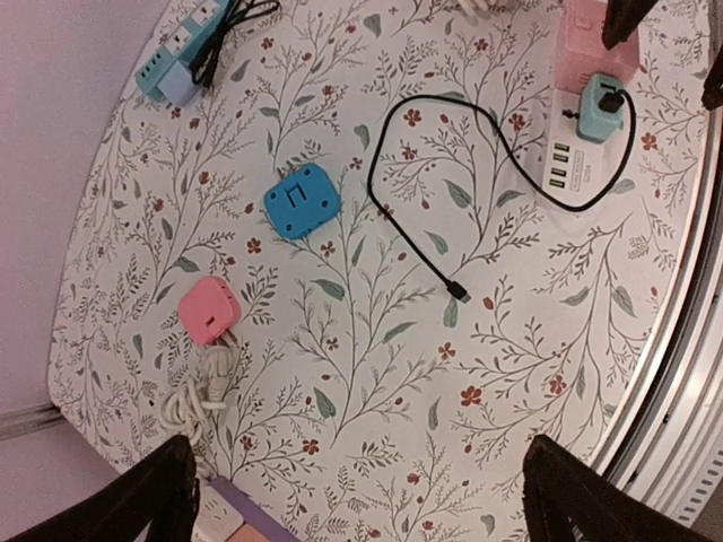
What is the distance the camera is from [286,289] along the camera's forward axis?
1.194ft

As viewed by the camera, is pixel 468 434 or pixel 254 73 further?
pixel 254 73

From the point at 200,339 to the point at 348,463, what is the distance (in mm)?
195

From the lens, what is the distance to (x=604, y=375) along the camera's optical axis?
28.0cm

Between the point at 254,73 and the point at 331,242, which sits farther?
the point at 254,73

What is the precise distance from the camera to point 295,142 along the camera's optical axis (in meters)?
0.37

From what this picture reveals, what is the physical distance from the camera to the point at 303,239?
0.36 meters

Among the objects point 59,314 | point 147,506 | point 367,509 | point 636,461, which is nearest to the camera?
point 147,506

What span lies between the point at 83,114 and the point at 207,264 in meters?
0.31

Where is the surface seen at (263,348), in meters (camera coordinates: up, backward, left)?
(-0.082, -0.368, 0.093)

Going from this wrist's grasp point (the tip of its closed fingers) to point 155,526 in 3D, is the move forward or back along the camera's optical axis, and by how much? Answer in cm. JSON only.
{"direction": "back", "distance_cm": 1.9}

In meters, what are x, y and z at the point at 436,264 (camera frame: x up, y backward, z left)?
(0.000, -0.326, -0.067)

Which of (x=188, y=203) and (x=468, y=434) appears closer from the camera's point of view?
(x=468, y=434)

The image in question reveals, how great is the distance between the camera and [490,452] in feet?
1.00

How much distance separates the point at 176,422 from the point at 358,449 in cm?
19.0

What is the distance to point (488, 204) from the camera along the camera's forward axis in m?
0.32

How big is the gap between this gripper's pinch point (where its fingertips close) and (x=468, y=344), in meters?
0.24

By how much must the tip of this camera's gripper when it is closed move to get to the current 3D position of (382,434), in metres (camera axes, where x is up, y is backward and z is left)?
(-0.103, -0.240, -0.022)

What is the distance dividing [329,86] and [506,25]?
192 mm

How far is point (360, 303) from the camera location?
1.126 ft

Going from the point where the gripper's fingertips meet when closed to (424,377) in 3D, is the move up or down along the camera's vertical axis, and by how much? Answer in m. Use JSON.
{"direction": "down", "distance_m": 0.046}

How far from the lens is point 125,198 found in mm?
435

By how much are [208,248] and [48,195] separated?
28.5 centimetres

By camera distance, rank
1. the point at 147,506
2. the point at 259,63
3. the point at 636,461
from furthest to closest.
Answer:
the point at 259,63 → the point at 636,461 → the point at 147,506

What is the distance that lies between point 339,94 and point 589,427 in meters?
0.39

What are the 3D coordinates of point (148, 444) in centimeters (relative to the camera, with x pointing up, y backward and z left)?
(-23.2, -41.3, 27.2)

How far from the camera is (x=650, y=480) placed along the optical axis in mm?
256
